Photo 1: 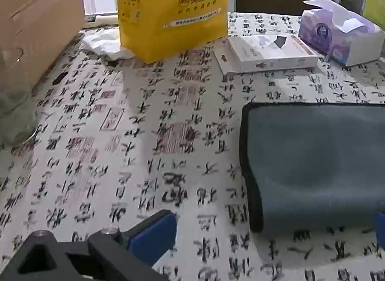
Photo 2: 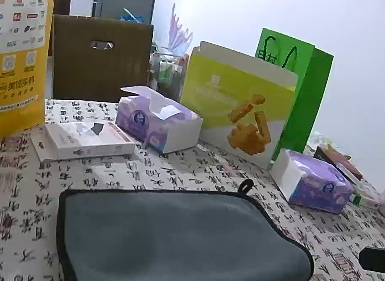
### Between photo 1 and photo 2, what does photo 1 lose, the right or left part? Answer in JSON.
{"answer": "right"}

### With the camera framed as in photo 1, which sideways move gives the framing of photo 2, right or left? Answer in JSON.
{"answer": "right"}

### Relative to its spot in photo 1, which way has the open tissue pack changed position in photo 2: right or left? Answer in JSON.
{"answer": "left"}

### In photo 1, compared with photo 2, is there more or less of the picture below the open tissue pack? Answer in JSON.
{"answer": "more"}

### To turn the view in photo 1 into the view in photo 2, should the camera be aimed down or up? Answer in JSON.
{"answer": "up"}

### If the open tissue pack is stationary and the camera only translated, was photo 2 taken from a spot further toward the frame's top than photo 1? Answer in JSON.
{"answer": "yes"}

